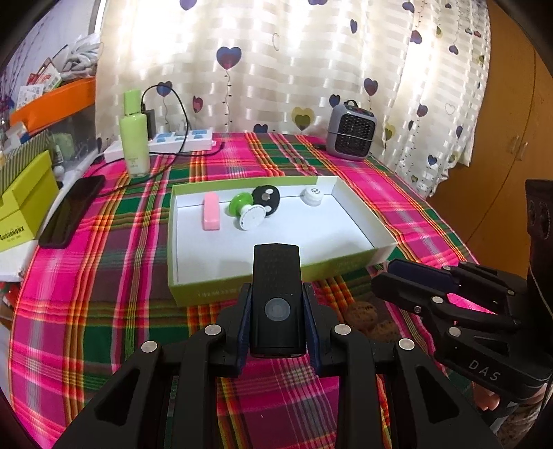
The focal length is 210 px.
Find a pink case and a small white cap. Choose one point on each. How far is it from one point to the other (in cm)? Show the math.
Pink case: at (212, 216), depth: about 22.5 cm
Small white cap: at (313, 197), depth: about 29.1 cm
Offset in the image plane: about 12.6 cm
Depth offset = 29.1 - 22.5 = 6.6 cm
Straight-line distance = sqrt(offset in the image plane^2 + depth offset^2) = sqrt(12.6^2 + 6.6^2) = 14.2 cm
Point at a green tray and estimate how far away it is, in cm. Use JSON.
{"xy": [230, 253], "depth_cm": 22.0}
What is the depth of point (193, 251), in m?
0.213
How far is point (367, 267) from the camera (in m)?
0.233
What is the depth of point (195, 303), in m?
0.167
